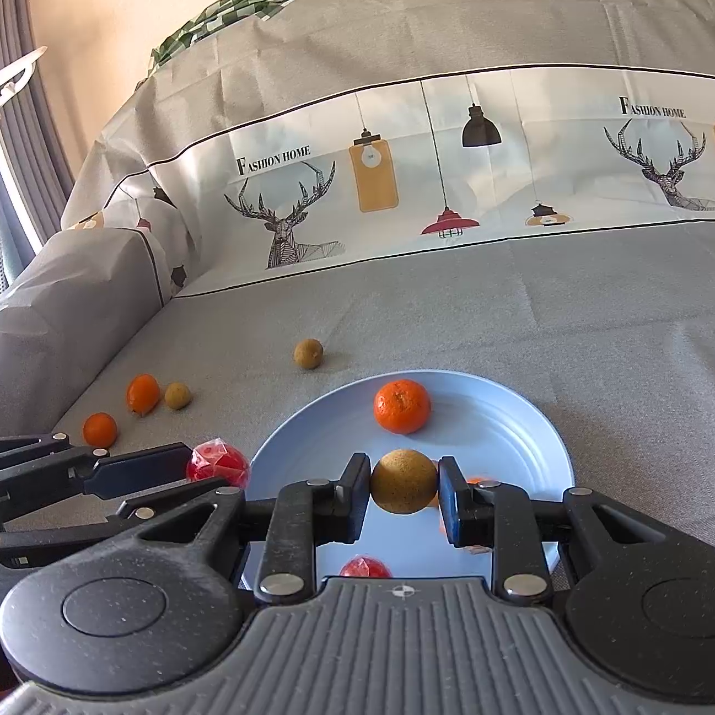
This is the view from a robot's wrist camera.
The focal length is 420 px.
(1) If the arm must approach the red fruit near (214,457) from the side without crossing over the brown round fruit near (403,477) in the image, should it come from the right or left?
Solution: Left
(2) If the brown round fruit near (403,477) slides left in the image, does the sideways gap between it and the red fruit near (214,457) get smaller?
Solution: Yes
